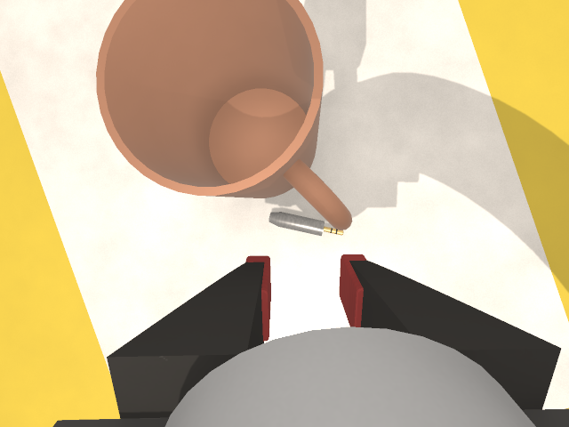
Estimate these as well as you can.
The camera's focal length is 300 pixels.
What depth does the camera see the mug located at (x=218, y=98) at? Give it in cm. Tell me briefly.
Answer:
19.3cm.
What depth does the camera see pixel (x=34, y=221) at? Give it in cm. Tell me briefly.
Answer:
22.7cm.
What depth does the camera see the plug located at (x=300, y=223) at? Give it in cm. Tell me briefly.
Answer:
19.8cm.
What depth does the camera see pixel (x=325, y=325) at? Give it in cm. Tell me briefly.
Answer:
21.0cm.
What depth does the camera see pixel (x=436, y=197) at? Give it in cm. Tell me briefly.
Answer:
19.9cm.
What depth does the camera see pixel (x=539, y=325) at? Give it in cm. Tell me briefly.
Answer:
19.7cm.
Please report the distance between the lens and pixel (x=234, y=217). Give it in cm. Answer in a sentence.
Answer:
It's about 21.2cm away.
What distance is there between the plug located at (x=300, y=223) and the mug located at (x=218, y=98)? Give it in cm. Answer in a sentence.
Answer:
They're about 9.8cm apart.
